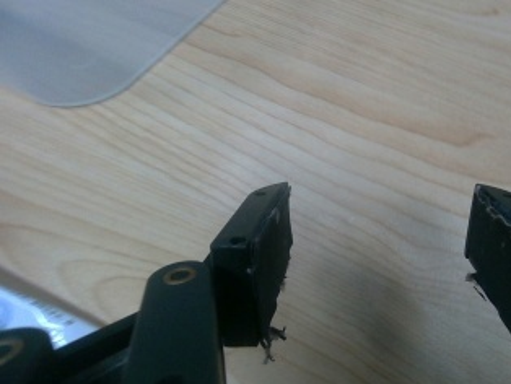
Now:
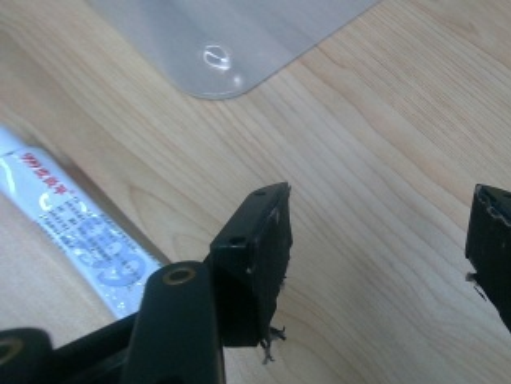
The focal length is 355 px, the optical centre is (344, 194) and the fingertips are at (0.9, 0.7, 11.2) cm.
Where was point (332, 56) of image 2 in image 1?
[221, 28]
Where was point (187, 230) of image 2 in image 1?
[80, 254]
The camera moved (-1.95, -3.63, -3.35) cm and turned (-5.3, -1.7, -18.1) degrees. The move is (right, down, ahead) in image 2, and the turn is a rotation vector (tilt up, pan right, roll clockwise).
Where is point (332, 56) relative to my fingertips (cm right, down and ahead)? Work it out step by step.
Same point in image 1: (221, 28)
Lens distortion: small
Corrected for the turn = (221, 28) rotated by (5.3, 1.7, 18.1) degrees = (292, -42)
Shift in y = -42 - 56 = -98 px
Pixels from centre = -42 - 194 = -236 px
Depth = (focal length · move down - pixels from centre · move ahead) / shift = (355 · (-3.63) - (-236) · (-3.35)) / (-98) = (-1288.65 - 790.6) / (-98) = -2079.25 / (-98) = 21.2 cm
Right of the camera = (x - centre x) · depth / focal length = (332 - 344) · 21.2 / 355 = -0.7 cm
Down from the camera = (y - centre y) · depth / focal length = (56 - 194) · 21.2 / 355 = -8.2 cm
From the fingertips = (right, down, depth) - fingertips = (-0.7, -8.2, 21.2) - (0.9, 0.7, 11.2) = (-1.6, -8.9, 10.0) cm
Would the fingertips close on that exact spot? no
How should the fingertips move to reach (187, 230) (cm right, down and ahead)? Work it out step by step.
Same point in image 1: (80, 254)
Lens distortion: small
Corrected for the turn = (80, 254) rotated by (5.3, 1.7, 18.1) degrees = (96, 139)
Shift in x = 96 - 187 = -91 px
Pixels from centre = 96 - 344 = -248 px
Depth = (focal length · move right - pixels from centre · move ahead) / shift = (355 · (-1.95) - (-248) · (-3.35)) / (-91) = (-692.25 - 830.8) / (-91) = -1523.05 / (-91) = 16.7 cm
Right of the camera = (x - centre x) · depth / focal length = (187 - 344) · 16.7 / 355 = -7.4 cm
Down from the camera = (y - centre y) · depth / focal length = (230 - 194) · 16.7 / 355 = 1.7 cm
From the fingertips = (right, down, depth) - fingertips = (-7.4, 1.7, 16.7) - (0.9, 0.7, 11.2) = (-8.3, 1.0, 5.5) cm
Would the fingertips close on that exact spot? no
